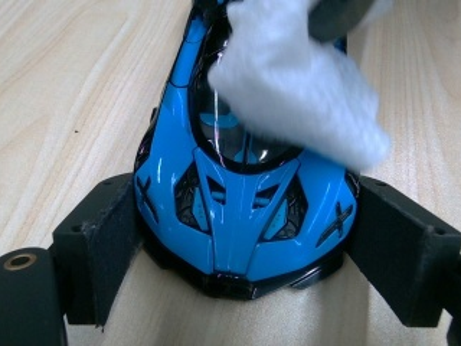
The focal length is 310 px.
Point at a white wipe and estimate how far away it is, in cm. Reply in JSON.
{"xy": [296, 90], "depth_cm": 6.6}
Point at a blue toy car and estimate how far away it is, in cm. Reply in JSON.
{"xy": [247, 202], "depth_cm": 8.1}
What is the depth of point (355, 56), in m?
0.144
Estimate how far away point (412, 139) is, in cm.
12.2
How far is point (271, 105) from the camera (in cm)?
6.8
